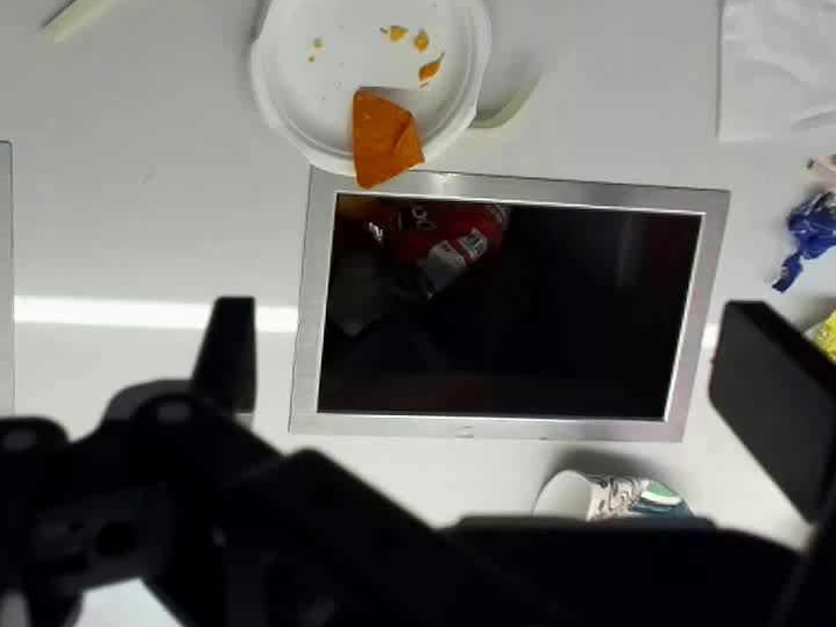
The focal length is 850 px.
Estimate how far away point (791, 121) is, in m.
0.57
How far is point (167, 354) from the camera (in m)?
0.56
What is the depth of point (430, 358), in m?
0.94
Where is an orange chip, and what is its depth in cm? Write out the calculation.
Position in the image: (385, 130)
Edges: (375, 95), (392, 178)
Span in the image = √((392 - 375)² + (178 - 95)²) = 85 px
Physical span ≈ 5.3 cm
Distance = focal length × physical span / span in the image = 850 × 5.3 / 85 = 53.0 cm
